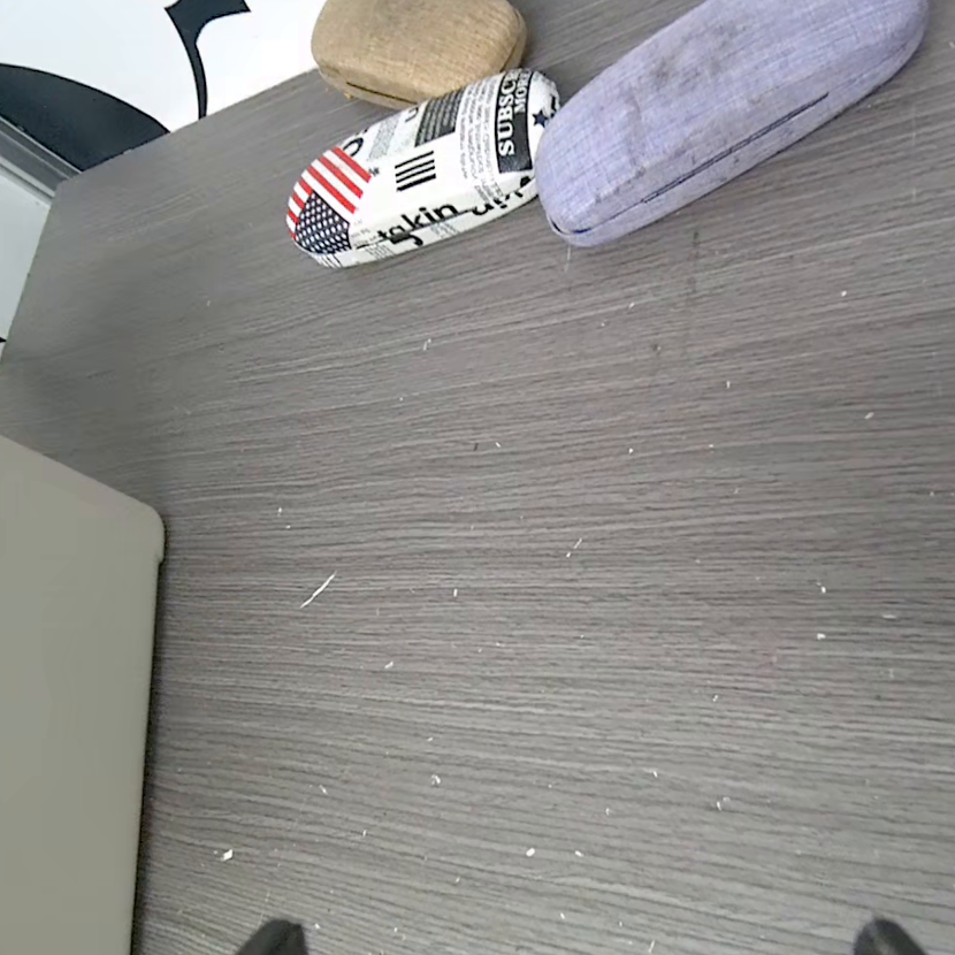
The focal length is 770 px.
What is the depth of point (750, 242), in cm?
30.9
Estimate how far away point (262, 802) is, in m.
0.350
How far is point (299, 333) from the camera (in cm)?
44.4
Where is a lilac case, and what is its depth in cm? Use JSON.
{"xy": [810, 31], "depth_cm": 27.8}
